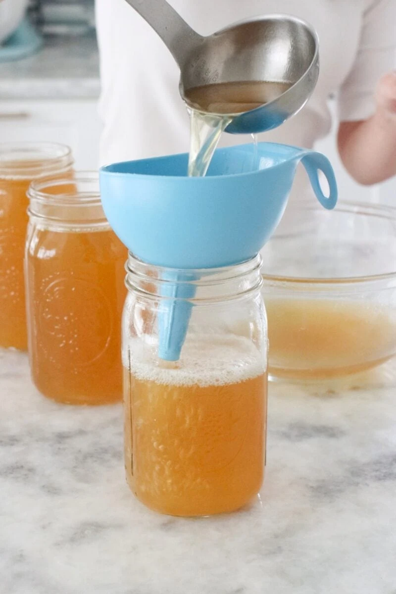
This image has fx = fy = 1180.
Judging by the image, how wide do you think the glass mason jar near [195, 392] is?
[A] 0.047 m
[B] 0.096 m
B

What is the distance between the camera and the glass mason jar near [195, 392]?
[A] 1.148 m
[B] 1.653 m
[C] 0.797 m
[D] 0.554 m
C

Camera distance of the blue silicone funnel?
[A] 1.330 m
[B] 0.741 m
B

